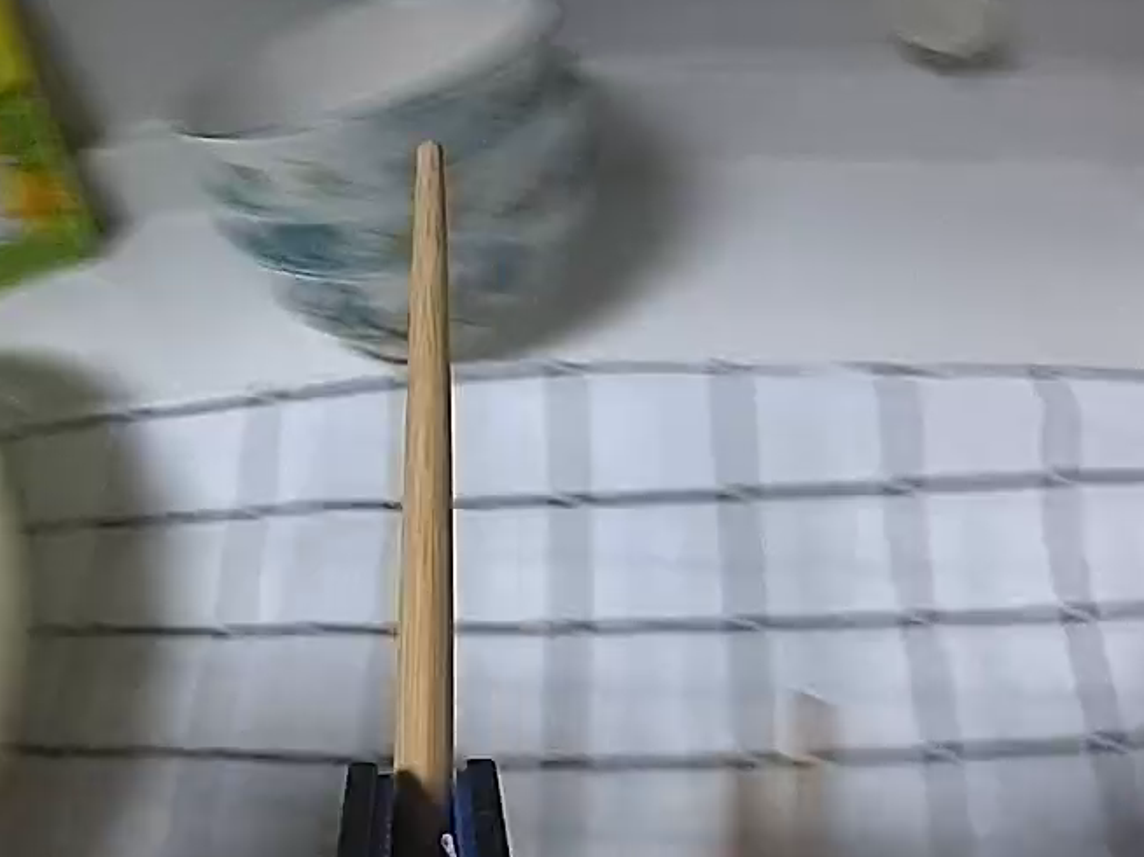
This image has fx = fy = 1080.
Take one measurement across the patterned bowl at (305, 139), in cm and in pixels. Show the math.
Real size ~ 11.2 cm
Edge pixels: (234, 244), (588, 115)
Size in the image = sqrt((588 - 234)**2 + (244 - 115)**2) = 377 px
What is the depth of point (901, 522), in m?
0.274
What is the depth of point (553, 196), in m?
0.305
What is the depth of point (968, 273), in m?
0.339
